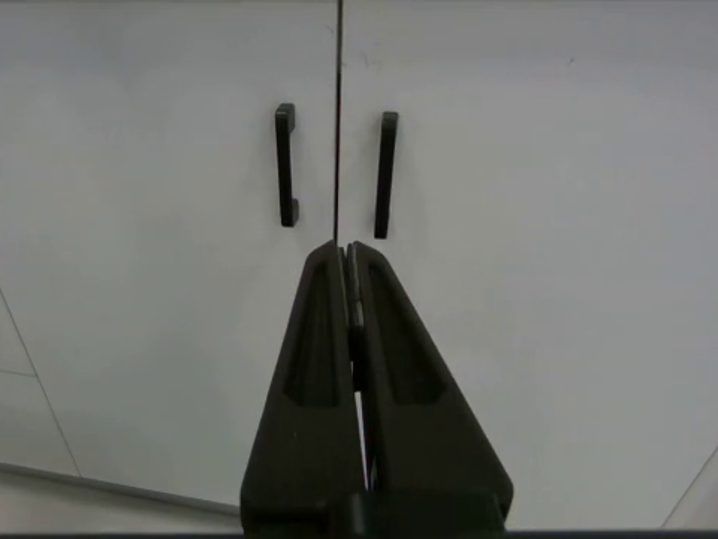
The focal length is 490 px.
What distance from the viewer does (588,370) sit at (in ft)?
1.588

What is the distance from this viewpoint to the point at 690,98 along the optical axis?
35.2 centimetres

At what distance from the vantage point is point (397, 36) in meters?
0.344

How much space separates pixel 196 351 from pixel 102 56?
30.6 cm

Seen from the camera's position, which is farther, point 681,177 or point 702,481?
point 702,481

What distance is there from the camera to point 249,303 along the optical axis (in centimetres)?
48.4

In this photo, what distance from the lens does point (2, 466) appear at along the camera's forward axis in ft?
2.558

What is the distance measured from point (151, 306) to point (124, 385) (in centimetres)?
14.1

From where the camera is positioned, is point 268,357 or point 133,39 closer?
point 133,39

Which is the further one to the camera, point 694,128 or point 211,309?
point 211,309

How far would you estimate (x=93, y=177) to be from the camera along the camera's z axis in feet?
1.404

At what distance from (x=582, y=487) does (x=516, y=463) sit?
82mm

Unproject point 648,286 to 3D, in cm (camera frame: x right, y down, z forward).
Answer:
(24.2, 1.5, 43.1)

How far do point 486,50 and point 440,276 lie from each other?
0.188 metres

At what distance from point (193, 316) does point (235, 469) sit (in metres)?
0.252

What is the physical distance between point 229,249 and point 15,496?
0.662 meters

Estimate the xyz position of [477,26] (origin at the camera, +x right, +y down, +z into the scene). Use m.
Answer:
(0.080, -0.164, 0.337)

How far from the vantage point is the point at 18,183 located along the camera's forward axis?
43.9 cm

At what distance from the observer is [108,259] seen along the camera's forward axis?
0.475 m

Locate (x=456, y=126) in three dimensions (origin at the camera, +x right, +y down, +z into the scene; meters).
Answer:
(0.073, -0.107, 0.374)

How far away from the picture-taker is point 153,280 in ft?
1.582
